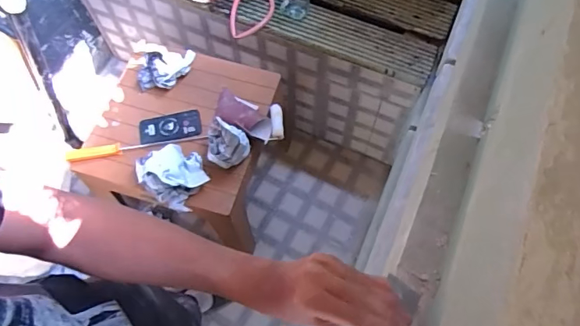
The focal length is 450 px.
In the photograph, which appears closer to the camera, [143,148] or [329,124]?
[143,148]

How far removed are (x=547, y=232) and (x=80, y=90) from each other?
181.6cm

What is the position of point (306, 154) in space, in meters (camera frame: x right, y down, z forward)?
(0.063, -0.035, 1.703)

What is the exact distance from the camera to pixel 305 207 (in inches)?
64.36

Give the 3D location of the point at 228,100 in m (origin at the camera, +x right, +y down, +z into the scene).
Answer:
(-0.174, -0.174, 1.247)

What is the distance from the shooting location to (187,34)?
145.1cm

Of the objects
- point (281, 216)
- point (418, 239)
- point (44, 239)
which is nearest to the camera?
point (44, 239)

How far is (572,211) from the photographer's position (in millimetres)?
188

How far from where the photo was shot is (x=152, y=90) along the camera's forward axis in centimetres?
127.2

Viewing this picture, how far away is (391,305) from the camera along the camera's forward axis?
409 millimetres

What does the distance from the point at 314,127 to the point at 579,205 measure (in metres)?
1.47

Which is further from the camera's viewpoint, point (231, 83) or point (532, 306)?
point (231, 83)

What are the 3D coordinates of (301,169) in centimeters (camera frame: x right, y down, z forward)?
(4.2, 2.4, 168.9)

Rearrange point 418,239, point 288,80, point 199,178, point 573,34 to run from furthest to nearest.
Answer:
1. point 288,80
2. point 199,178
3. point 418,239
4. point 573,34

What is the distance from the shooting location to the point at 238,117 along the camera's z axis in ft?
3.91

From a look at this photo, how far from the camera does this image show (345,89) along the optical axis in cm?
137.7

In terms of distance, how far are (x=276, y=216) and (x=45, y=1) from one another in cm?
101.8

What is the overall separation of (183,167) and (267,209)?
572 mm

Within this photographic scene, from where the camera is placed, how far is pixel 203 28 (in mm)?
1394

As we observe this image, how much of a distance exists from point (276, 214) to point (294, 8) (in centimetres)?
72.1

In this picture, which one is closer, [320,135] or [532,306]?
[532,306]

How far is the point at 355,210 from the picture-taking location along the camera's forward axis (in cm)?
163.0

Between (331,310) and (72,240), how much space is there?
0.27 m
